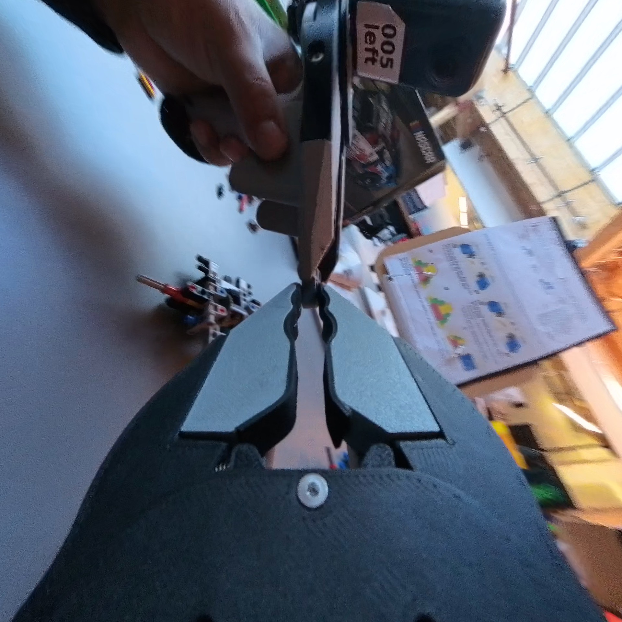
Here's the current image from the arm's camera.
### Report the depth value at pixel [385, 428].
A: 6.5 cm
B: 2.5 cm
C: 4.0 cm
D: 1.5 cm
A

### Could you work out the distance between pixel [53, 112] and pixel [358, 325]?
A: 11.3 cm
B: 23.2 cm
B

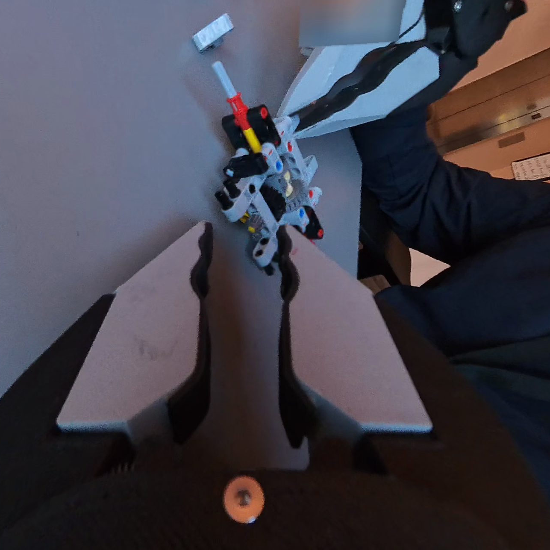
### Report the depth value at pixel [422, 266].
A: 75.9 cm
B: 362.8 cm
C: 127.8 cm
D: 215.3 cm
D

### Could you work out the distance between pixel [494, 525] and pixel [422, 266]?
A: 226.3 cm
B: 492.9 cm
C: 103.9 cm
A

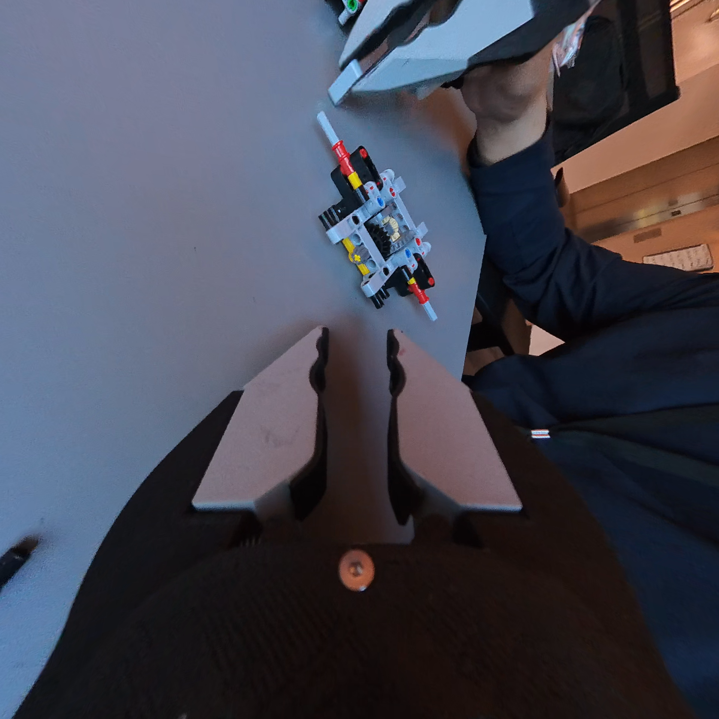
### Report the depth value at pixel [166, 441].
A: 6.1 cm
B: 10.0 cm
B

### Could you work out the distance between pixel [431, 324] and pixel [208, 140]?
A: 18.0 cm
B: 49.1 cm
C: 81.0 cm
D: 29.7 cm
A

